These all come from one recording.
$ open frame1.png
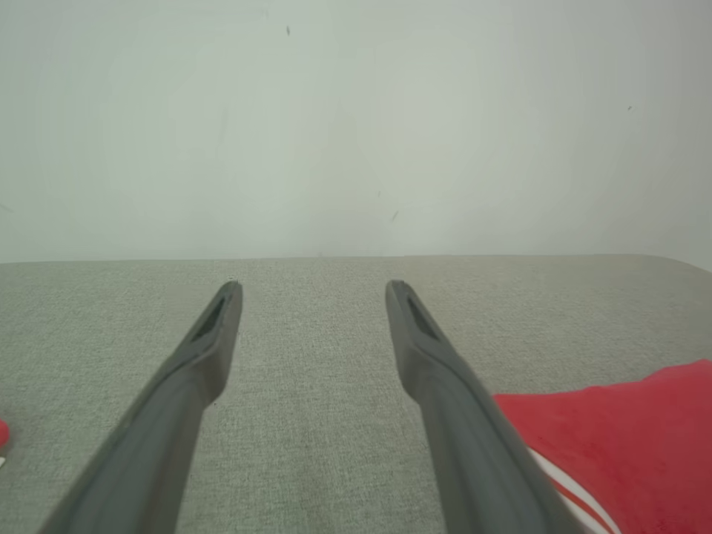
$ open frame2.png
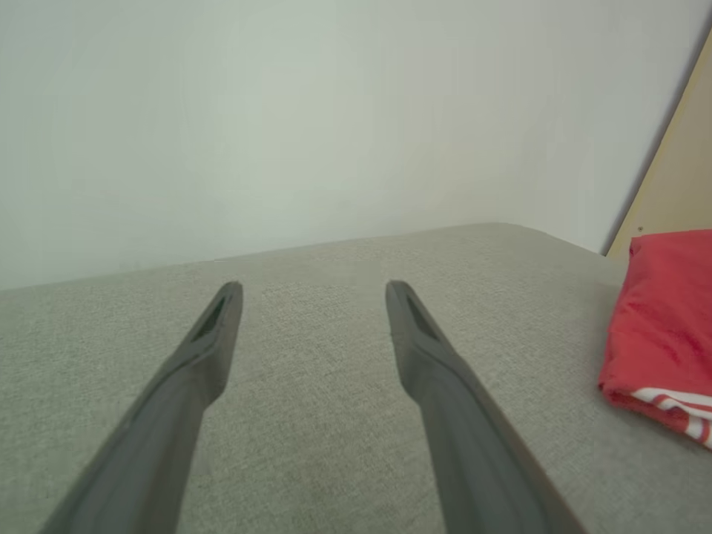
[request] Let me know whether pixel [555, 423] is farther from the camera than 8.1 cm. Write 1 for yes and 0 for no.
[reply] 1
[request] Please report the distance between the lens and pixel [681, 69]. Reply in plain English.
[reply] Relative to the camera, pixel [681, 69] sits at a depth of 94.5 cm.
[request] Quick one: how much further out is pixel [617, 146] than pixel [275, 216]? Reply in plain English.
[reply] Seen from the camera, pixel [617, 146] lies further off than pixel [275, 216] by about 43.2 cm.
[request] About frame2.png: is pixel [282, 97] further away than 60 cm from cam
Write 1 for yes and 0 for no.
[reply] 0
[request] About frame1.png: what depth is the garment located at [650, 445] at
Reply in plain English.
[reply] In camera coordinates, the garment located at [650, 445] has a depth of 19.1 cm.
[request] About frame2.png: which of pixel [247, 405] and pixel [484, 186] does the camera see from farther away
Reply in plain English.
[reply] Given pixel [247, 405] and pixel [484, 186], the farther one from the lens is pixel [484, 186].
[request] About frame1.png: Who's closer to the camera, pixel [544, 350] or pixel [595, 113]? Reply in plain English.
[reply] For pixel [544, 350] versus pixel [595, 113], closer to the camera is pixel [544, 350].
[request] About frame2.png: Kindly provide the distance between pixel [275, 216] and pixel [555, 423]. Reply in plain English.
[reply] Pixel [275, 216] and pixel [555, 423] are 38.2 cm apart.
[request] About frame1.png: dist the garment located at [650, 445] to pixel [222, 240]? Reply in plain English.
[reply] The distance of the garment located at [650, 445] from pixel [222, 240] is about 47.7 cm.
